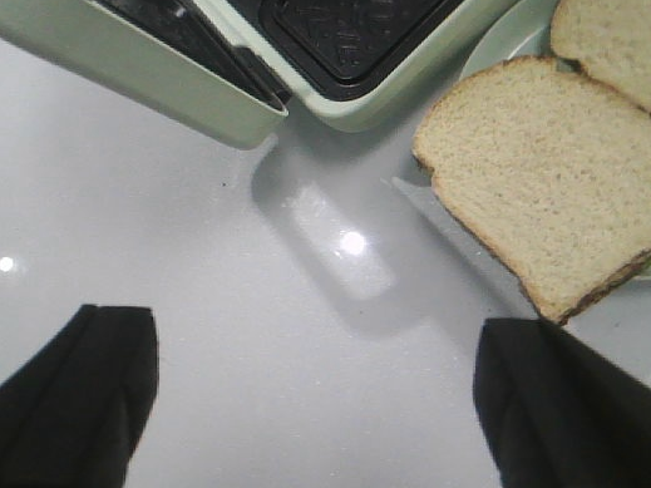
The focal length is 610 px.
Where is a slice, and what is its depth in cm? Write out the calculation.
Location: (568, 181)
Endpoints: (484, 243), (635, 107)
Apparent span = sqrt((635 - 484)^2 + (243 - 107)^2) = 203 px
Actual span ≈ 10.1 cm
Distance = focal length * actual span / apparent span = 610 * 10.1 / 203 = 30.3 cm
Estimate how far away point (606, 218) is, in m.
0.285
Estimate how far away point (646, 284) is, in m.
0.296
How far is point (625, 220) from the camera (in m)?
0.281
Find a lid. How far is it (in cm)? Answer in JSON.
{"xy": [84, 1], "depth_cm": 22.1}
